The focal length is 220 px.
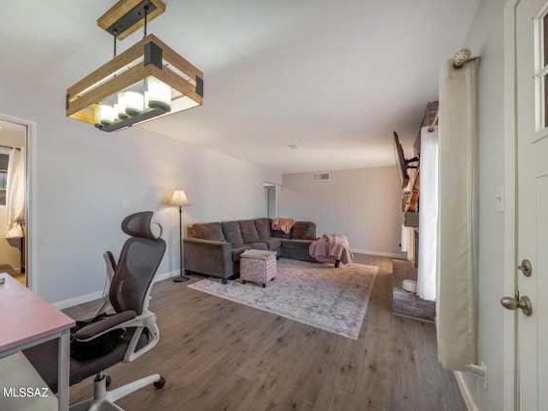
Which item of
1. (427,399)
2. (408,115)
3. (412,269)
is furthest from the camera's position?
(412,269)

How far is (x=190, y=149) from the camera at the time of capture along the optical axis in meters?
4.03

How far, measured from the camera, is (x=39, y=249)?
232cm

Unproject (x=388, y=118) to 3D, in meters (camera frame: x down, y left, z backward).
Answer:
(-1.09, -1.44, -2.78)

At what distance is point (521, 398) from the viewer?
32.7 inches

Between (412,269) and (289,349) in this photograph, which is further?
(412,269)

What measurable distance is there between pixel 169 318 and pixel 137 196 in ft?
5.95

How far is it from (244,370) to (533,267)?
1.74m

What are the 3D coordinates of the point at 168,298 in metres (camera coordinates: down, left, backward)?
(1.22, 1.38, -2.85)

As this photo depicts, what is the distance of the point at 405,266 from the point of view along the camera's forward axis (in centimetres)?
345

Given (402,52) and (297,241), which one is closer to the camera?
(402,52)

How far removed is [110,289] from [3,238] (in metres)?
3.85

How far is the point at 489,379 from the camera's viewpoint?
43.9 inches

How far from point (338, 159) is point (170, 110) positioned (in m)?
4.25

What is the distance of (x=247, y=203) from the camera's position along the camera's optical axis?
5.65 metres

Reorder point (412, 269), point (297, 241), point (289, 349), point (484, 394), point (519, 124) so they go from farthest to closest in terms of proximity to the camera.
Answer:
point (297, 241)
point (412, 269)
point (289, 349)
point (484, 394)
point (519, 124)

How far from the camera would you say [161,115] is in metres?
1.42

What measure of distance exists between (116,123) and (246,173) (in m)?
4.07

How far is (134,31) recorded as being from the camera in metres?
1.43

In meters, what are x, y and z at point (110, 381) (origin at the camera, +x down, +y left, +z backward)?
(1.20, 1.12, -1.49)

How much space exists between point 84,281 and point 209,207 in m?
2.26

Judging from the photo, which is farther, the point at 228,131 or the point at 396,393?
the point at 228,131

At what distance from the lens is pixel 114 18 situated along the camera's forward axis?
1.31 meters
